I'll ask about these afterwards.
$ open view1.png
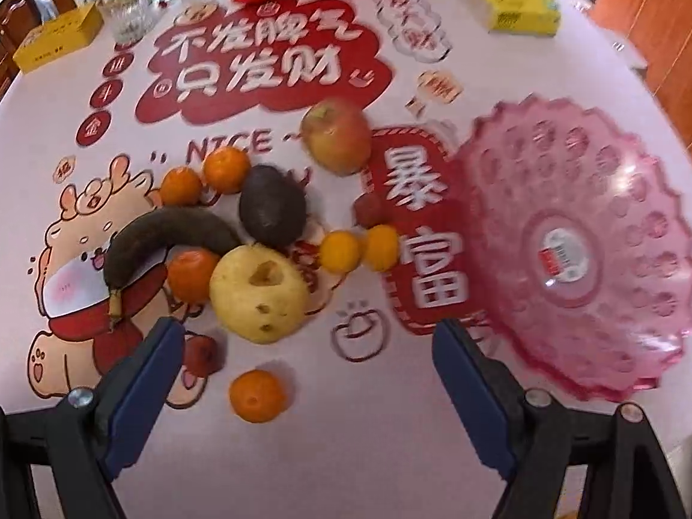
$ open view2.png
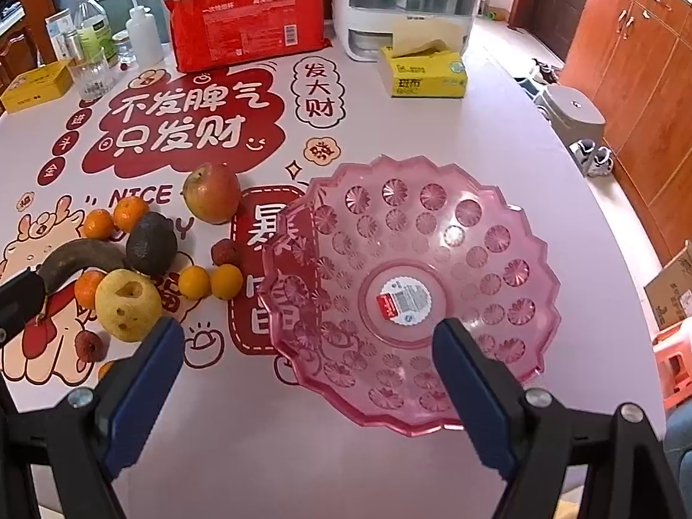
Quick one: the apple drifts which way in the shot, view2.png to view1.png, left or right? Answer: Right
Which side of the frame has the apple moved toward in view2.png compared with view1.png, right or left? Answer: Left
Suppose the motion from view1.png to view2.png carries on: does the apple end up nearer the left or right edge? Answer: Left
